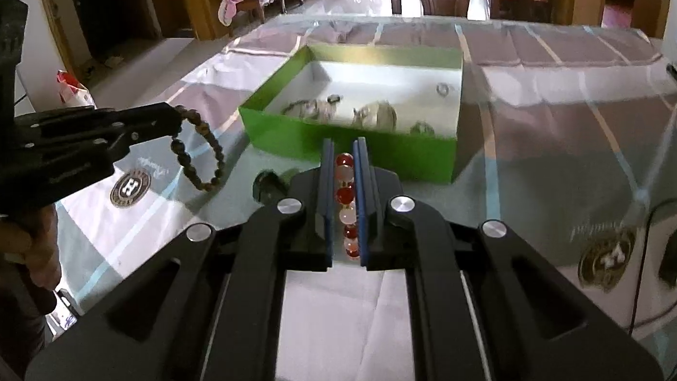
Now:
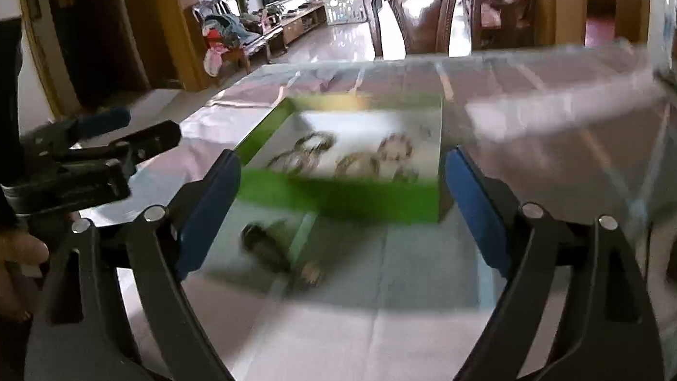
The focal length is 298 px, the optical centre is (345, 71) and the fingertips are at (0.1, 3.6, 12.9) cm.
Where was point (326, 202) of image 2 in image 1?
[340, 152]
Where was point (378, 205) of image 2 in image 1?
[393, 157]
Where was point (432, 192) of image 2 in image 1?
[448, 150]
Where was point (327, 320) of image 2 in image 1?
[336, 273]
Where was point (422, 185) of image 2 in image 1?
[438, 141]
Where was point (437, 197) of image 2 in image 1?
[452, 155]
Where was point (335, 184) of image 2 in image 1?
[353, 132]
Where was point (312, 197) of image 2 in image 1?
[328, 146]
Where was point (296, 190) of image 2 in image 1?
[310, 140]
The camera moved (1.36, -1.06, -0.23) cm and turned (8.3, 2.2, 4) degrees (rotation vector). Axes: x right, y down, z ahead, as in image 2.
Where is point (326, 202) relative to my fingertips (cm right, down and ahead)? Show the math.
In image 1: (340, 152)
Lens distortion: too large to triangulate
Depth by eye ≈ 32.1 cm
Right of the camera ≈ -2.2 cm
Down from the camera ≈ 15.1 cm
From the fingertips = (right, down, depth) − fingertips = (-2.2, 15.1, 32.1) − (0.1, 3.6, 12.9) = (-2.3, 11.5, 19.2) cm
Between the fingers? no
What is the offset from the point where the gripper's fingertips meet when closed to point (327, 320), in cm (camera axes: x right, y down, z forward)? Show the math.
In image 1: (336, 273)
Lens distortion: too large to triangulate
Depth by eye ≈ 20.4 cm
Right of the camera ≈ -1.7 cm
Down from the camera ≈ 23.1 cm
From the fingertips = (right, down, depth) − fingertips = (-1.7, 23.1, 20.4) − (0.1, 3.6, 12.9) = (-1.8, 19.5, 7.5) cm
Between the fingers? no
